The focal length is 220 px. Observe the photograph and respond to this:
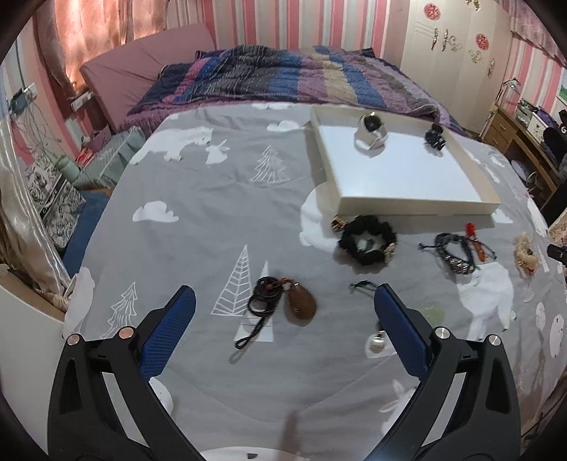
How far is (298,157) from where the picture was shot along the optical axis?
1.043 ft

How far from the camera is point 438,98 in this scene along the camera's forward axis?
1798mm

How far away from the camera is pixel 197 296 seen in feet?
0.651

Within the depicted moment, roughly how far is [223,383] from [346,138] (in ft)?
1.287

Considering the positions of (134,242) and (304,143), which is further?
(304,143)

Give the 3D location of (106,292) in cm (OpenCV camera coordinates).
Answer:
(-21.1, 7.9, 18.9)

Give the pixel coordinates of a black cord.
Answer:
[299, 307]

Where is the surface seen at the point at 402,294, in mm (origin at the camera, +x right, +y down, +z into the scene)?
(126, 73, 201)

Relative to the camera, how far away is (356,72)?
1291mm

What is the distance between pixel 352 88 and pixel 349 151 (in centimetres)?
103.2

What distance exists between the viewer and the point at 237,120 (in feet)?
1.265

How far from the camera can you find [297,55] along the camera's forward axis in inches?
53.74

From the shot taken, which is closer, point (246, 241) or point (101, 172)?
point (246, 241)

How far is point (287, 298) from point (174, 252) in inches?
5.28

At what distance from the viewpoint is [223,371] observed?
0.159 meters

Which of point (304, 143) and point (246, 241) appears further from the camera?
point (304, 143)

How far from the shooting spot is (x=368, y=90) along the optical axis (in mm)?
1037

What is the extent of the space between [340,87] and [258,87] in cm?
46.9
